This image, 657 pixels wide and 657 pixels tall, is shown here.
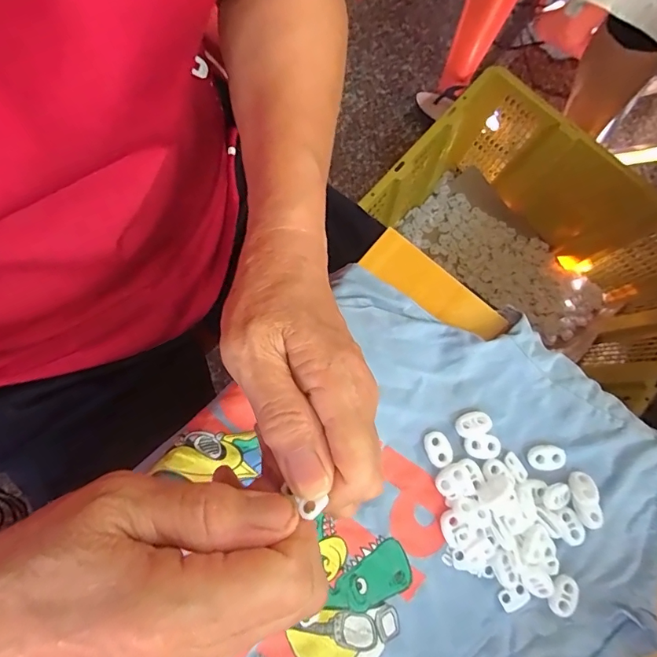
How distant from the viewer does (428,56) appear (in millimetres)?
937

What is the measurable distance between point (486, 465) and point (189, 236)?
0.264 meters

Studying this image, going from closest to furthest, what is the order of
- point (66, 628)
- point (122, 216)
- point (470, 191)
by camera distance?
point (66, 628)
point (122, 216)
point (470, 191)

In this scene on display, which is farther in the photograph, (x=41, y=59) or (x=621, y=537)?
(x=621, y=537)

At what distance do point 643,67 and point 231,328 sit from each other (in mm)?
757

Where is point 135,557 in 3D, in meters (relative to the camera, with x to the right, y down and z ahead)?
(-0.061, 0.072, 0.140)

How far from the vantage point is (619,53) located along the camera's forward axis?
2.078ft

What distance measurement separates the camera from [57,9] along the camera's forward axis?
164 millimetres

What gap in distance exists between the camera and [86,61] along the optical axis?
0.183m

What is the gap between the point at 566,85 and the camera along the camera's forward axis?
940 mm

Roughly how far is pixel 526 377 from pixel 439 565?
0.428ft

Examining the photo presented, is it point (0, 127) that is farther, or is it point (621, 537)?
point (621, 537)

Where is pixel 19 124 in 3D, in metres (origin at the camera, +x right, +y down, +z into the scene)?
(-0.124, -0.082, 0.179)

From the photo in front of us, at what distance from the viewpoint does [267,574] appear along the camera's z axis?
0.468 ft

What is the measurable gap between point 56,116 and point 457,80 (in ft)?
2.961

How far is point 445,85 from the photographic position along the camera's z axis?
91.0 cm

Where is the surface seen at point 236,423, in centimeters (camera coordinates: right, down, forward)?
(-5.8, 6.0, 28.0)

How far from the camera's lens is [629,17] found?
456 millimetres

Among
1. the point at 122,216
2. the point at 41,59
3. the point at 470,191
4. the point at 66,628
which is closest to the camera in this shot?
the point at 66,628

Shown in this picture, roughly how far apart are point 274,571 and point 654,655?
26.9 cm

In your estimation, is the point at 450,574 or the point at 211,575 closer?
the point at 211,575

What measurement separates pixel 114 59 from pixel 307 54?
0.372 ft

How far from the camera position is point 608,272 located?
827 mm
